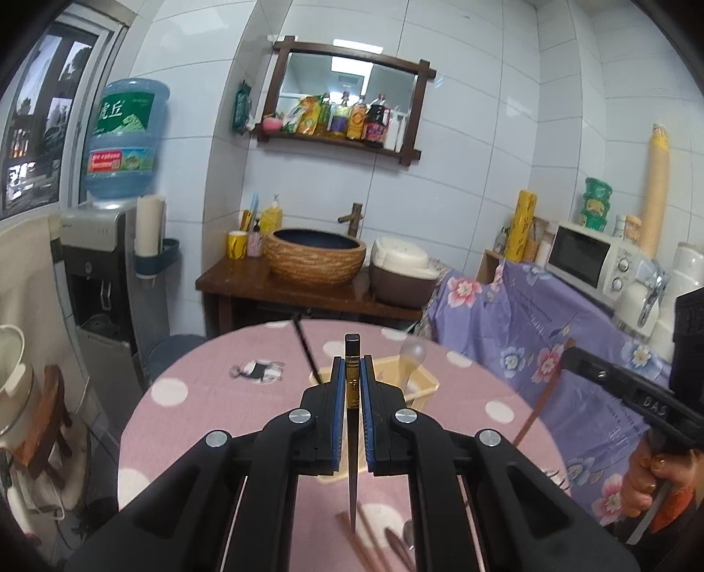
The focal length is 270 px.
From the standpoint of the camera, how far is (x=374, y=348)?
639mm

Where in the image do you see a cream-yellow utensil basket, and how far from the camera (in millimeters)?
[423,383], 320 millimeters

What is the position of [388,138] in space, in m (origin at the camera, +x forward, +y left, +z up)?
(1.026, -0.156, 0.680)

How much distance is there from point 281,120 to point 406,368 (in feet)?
3.648

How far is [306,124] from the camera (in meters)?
0.967

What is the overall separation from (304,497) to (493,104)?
1693mm

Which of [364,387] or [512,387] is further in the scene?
[512,387]

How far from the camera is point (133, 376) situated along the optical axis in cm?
66.8

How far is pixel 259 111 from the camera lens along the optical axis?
976 mm

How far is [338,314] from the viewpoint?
937 millimetres

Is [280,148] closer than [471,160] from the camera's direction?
Yes

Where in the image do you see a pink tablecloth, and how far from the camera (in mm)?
(198, 409), 359 mm

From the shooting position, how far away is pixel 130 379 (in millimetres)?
669

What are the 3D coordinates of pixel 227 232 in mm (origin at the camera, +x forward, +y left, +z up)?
(1048, 536, 269)

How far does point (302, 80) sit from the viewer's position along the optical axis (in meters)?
0.952

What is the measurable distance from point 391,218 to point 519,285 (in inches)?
26.72

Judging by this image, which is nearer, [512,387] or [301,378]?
[301,378]

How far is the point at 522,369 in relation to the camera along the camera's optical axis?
88.3cm

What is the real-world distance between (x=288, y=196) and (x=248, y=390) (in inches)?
38.06

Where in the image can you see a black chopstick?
(352,445)
